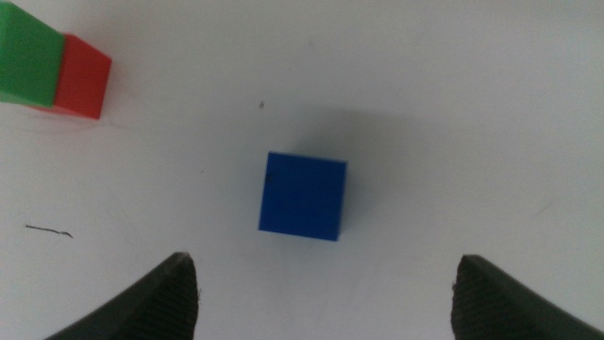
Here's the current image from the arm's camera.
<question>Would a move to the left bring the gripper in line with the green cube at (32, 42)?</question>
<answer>Yes.</answer>
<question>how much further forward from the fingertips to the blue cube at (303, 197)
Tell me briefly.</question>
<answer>Still 13.2 cm.</answer>
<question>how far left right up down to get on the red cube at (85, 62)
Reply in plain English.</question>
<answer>Needs 15.8 cm to the left and 3.7 cm up to point at the red cube at (85, 62).</answer>
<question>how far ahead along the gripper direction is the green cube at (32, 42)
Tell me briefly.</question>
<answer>Looks like 16.1 cm.</answer>
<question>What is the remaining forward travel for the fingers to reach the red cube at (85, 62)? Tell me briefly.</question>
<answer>Approximately 20.5 cm.</answer>
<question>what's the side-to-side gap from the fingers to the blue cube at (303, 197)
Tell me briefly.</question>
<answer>Looks like 0.6 cm to the left.</answer>
